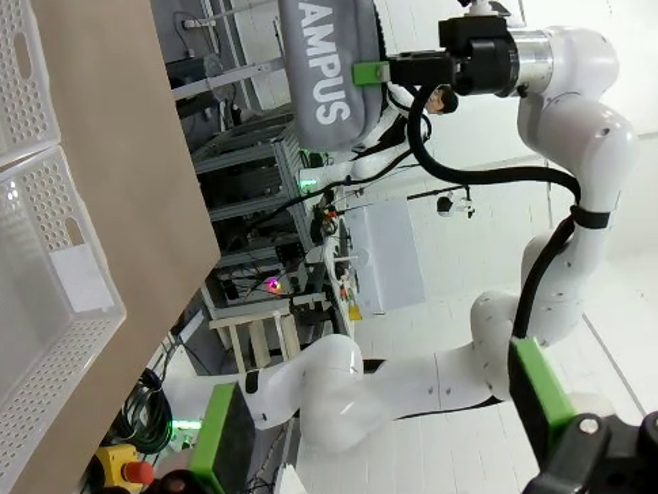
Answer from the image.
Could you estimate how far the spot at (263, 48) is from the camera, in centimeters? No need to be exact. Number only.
402
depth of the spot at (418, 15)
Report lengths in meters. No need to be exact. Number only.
3.75
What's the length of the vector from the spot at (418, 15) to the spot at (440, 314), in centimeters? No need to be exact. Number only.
253
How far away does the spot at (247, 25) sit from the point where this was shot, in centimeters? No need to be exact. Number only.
395
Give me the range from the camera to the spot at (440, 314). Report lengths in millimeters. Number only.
4076
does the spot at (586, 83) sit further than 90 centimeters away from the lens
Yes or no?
no
